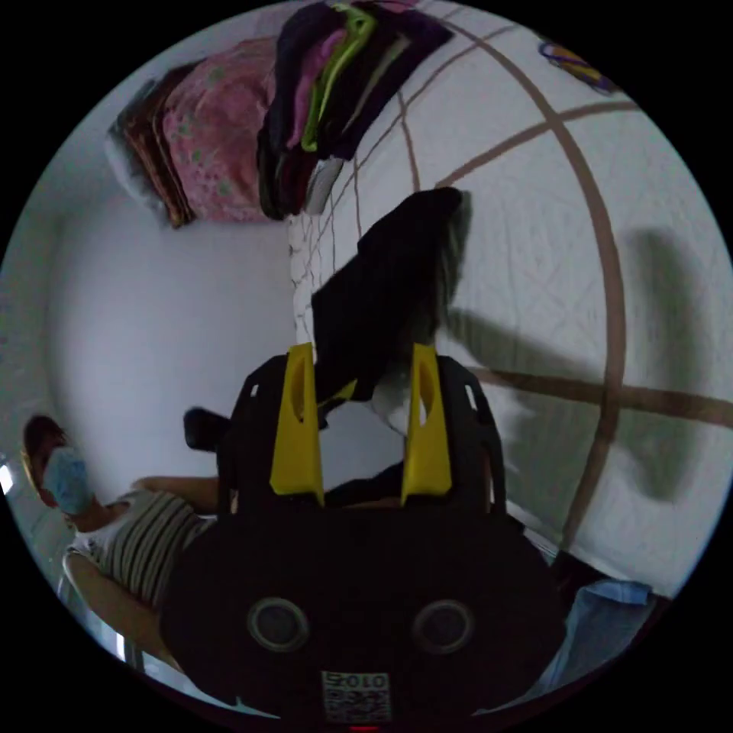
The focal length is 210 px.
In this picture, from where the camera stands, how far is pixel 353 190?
534 millimetres

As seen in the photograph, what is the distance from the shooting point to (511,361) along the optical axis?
214mm

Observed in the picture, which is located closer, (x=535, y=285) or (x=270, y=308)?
(x=535, y=285)

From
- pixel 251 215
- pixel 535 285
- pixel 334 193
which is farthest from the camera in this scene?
pixel 251 215

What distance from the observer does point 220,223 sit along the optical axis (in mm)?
1463

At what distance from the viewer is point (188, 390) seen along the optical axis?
4.694 feet

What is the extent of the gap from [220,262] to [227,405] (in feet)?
4.248

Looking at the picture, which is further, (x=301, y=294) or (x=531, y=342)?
(x=301, y=294)

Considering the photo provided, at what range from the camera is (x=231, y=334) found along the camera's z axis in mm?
1595

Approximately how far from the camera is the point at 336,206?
0.708 m

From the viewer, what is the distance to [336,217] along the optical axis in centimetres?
71.6

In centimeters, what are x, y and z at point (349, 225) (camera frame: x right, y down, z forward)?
(-5.8, -49.9, 61.4)

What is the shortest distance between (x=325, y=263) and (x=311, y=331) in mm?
608

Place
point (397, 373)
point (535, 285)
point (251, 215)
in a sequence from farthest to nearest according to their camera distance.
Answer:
point (251, 215) > point (397, 373) > point (535, 285)

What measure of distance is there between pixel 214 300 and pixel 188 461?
1.452 m

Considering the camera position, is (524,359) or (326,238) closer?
(524,359)

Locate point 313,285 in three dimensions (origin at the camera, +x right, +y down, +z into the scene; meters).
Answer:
(-0.332, -0.548, 1.239)

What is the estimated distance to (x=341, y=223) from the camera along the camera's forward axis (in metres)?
0.675

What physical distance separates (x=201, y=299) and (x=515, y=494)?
2.224m

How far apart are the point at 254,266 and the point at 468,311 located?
2.024 meters

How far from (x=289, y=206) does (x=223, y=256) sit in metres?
1.252

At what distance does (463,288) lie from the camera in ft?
0.878

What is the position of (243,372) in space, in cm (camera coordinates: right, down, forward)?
(-104.4, -1.3, 163.6)
